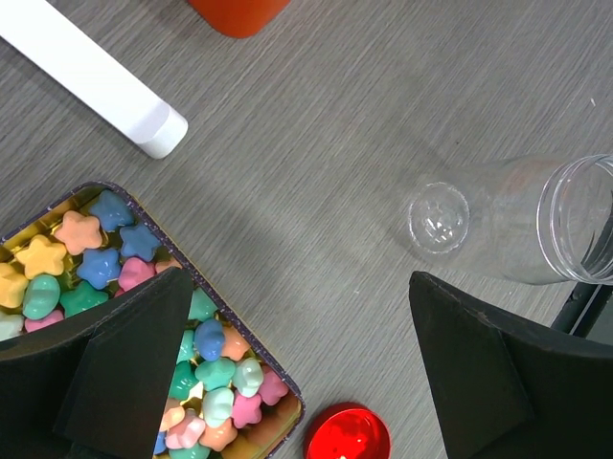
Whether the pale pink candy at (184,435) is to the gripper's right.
No

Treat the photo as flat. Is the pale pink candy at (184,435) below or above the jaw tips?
Below

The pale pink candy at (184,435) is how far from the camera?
8.6 inches

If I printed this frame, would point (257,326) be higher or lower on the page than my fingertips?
Lower

